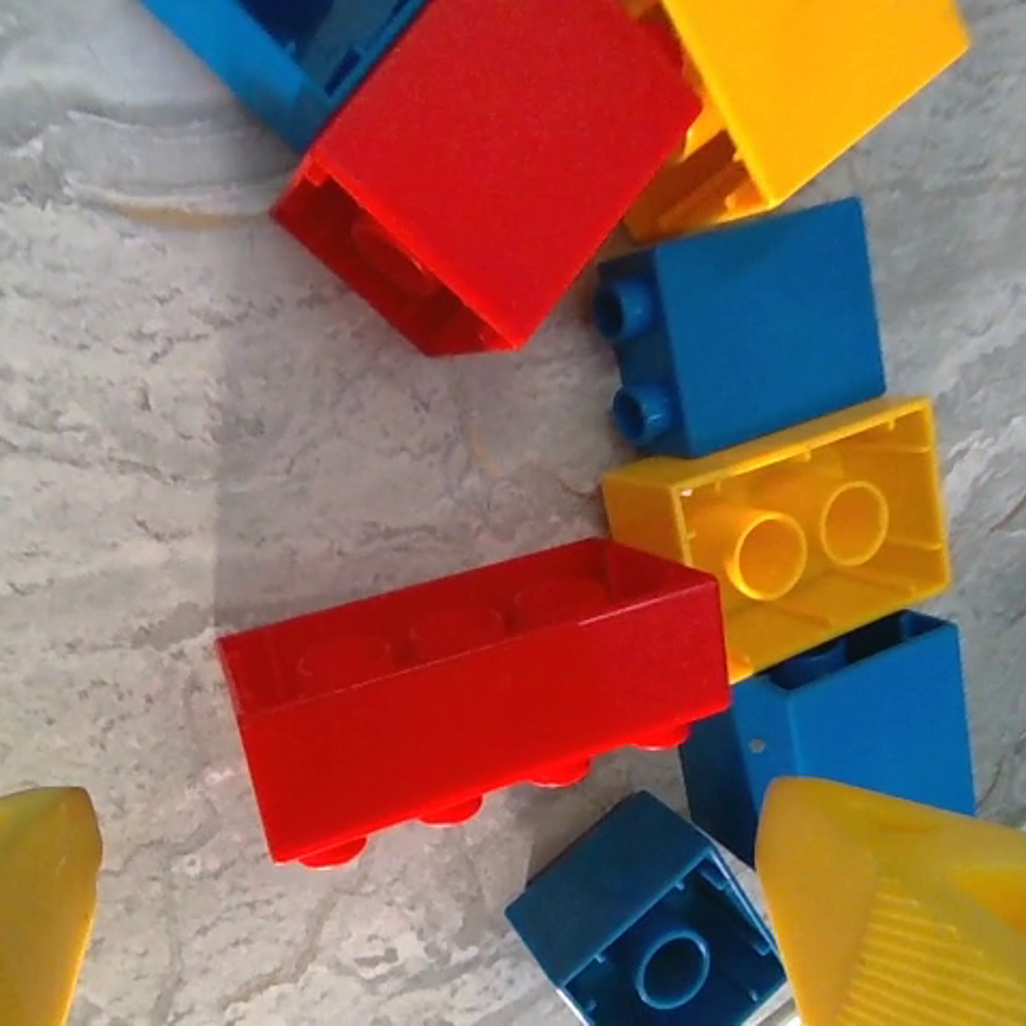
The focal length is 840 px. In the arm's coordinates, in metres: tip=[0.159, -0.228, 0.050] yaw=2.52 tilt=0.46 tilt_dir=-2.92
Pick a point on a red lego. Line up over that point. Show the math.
Red lego: at (394, 706)
Spot straight below the gripper: (409, 808)
Offset right in the picture ≈ -0.002 m
Offset up in the picture ≈ 0.012 m
Picture right, in the arm's axes = (cos(yaw), sin(yaw)) = (cos(2.52), sin(2.52)) = (-0.813, 0.582)
Picture up, in the arm's axes = (-sin(yaw), cos(yaw)) = (-0.582, -0.813)
Move = offset right * picture right + offset up * picture up = -0.002 * (-0.813, 0.582) + 0.012 * (-0.582, -0.813) = (-0.005, -0.011) m
Target = tip + move = (0.159, -0.228) + (-0.005, -0.011) = (0.154, -0.239) m
Length of the move = sqrt((-0.005)^2 + (-0.011)^2) = 0.012 m
Lined up to begin with (within 0.02 m)? 0.012 < 0.02, so yes
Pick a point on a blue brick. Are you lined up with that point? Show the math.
Blue brick: at (740, 330)
Spot straight below the gripper: (409, 808)
Offset right in the picture ≈ 0.056 m
Offset up in the picture ≈ 0.059 m
Picture right, in the arm's axes = (cos(yaw), sin(yaw)) = (cos(2.52), sin(2.52)) = (-0.813, 0.582)
Picture up, in the arm's axes = (-sin(yaw), cos(yaw)) = (-0.582, -0.813)
Move = offset right * picture right + offset up * picture up = 0.056 * (-0.813, 0.582) + 0.059 * (-0.582, -0.813) = (-0.080, -0.015) m
Target = tip + move = (0.159, -0.228) + (-0.080, -0.015) = (0.079, -0.243) m
Length of the move = sqrt((-0.080)^2 + (-0.015)^2) = 0.081 m
Lined up (within 0.02 m)? 0.081 >= 0.02, so no
